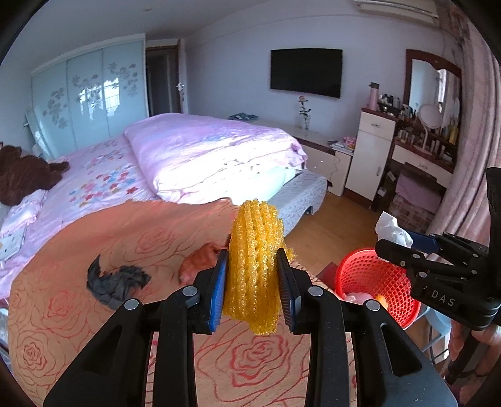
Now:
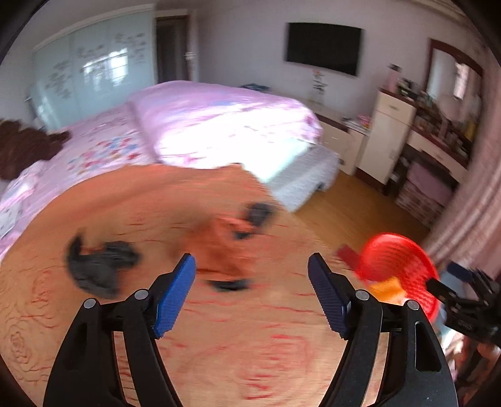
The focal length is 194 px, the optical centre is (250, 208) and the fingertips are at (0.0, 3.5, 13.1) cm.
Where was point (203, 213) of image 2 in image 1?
[200, 242]
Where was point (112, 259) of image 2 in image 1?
[127, 278]
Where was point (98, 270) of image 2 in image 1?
[117, 287]
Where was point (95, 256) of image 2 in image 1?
[114, 275]
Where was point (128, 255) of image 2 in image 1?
[139, 276]
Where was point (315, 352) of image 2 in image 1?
[293, 348]
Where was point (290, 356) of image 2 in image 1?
[271, 350]
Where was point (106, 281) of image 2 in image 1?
[123, 297]
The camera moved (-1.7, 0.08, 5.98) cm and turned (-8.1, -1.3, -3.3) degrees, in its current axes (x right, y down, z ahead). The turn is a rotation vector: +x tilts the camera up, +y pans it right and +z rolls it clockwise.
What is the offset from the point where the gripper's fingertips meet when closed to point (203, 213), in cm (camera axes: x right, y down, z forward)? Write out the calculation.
Same point in image 1: (200, 242)
Lens distortion: small
Without the rotation = (200, 242) rotated by (8.1, 1.3, 3.3) degrees = (204, 211)
Shift in y = 211 - 213 = -2 px, too small to triangulate
Estimated depth ~ 26.5 cm
Right of the camera ~ -6.6 cm
Down from the camera ~ 0.7 cm
Offset = (right, down, depth) - fingertips = (-6.6, 0.7, 26.5) - (0.0, 3.5, 13.1) = (-6.6, -2.8, 13.4) cm
Between the fingers? no
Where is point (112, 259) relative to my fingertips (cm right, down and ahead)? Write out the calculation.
Same point in image 1: (127, 278)
Lens distortion: large, but it has little effect on this depth
Without the rotation = (127, 278) rotated by (8.1, 1.3, 3.3) degrees = (135, 241)
Shift in x = 135 - 112 = 23 px
Pixels from centre = 135 - 250 = -115 px
Depth = (focal length * move right - pixels from centre * move ahead) / shift = (194 * (-1.7) - (-115) * 5.98) / 23 = (-329.8 - (-687.7)) / 23 = 357.9 / 23 = 15.6 cm
Right of the camera ~ -14.2 cm
Down from the camera ~ 5.2 cm
Offset = (right, down, depth) - fingertips = (-14.2, 5.2, 15.6) - (0.0, 3.5, 13.1) = (-14.2, 1.7, 2.5) cm
Between the fingers? no
